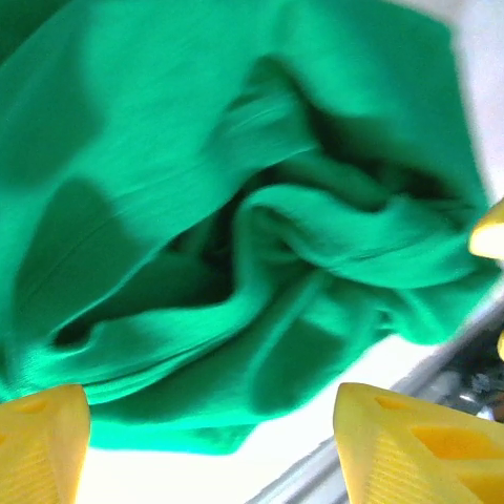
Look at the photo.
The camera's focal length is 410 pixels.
The side of the gripper that the cloth @ (167,205) is on is the left.
Looking down the gripper's axis, the fingertips are behind the cloth @ (167,205) by 6.4 centimeters.
In the eye-in-hand camera, the up/down gap between the gripper's aim and the cloth @ (167,205) is 2.5 centimeters up.
